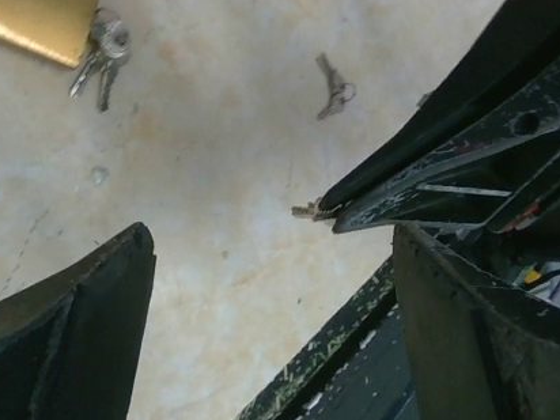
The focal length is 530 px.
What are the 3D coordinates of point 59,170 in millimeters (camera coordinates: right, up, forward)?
(-111, 20, 263)

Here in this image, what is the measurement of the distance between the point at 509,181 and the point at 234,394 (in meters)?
0.20

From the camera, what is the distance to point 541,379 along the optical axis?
6.8 centimetres

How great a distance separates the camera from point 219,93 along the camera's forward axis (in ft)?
1.07

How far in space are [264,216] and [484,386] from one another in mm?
263

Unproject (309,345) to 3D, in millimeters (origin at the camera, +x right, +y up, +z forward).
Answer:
(19, -91, 364)

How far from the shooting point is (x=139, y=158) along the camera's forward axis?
291 mm

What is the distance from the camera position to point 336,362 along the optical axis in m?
0.38

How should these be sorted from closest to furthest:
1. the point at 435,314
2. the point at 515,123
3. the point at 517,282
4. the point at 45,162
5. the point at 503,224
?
the point at 435,314 < the point at 515,123 < the point at 503,224 < the point at 45,162 < the point at 517,282

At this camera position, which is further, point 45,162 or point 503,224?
point 45,162

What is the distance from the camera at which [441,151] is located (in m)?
0.20

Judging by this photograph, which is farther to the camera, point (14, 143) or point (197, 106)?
point (197, 106)

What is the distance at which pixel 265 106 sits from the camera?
0.35m

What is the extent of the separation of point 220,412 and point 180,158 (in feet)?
0.49

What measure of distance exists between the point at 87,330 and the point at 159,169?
20.9 cm

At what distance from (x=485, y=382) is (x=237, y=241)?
0.824 feet

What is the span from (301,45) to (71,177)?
0.19 metres

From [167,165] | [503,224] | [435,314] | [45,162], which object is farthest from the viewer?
[167,165]

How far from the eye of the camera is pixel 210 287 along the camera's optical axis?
1.036 feet

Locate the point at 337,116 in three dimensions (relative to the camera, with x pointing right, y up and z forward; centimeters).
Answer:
(4.3, 7.0, 39.3)

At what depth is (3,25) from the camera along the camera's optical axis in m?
0.24

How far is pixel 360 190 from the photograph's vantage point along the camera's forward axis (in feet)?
0.68

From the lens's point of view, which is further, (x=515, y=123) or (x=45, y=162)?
(x=45, y=162)
